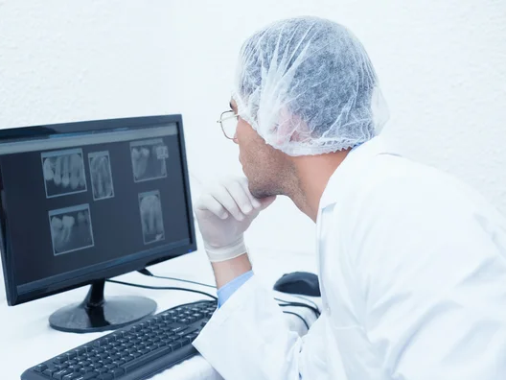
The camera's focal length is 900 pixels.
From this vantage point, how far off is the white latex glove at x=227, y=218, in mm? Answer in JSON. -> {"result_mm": 1652}
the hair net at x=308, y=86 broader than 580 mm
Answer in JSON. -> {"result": false}
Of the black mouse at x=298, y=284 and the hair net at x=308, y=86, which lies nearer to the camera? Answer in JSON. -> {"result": "hair net"}
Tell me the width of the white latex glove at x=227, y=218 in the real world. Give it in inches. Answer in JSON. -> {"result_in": 4}
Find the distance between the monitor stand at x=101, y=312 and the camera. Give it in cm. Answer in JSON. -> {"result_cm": 163}
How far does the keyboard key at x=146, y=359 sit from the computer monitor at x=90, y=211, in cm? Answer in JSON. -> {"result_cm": 33}
